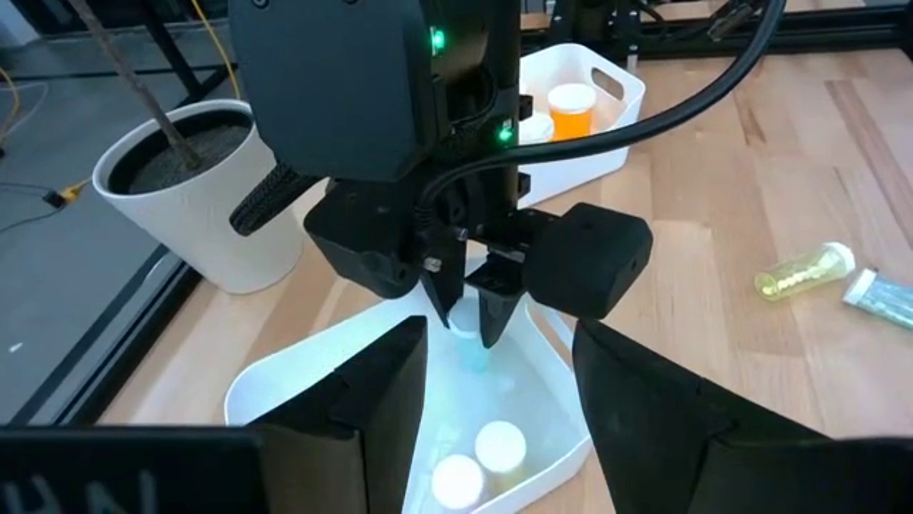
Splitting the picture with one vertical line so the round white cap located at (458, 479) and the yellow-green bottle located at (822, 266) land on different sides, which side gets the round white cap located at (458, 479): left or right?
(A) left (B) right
A
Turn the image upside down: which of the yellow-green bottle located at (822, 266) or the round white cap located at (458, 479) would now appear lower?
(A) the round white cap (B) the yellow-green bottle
B
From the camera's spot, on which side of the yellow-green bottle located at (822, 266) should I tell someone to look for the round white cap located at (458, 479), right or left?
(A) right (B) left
B
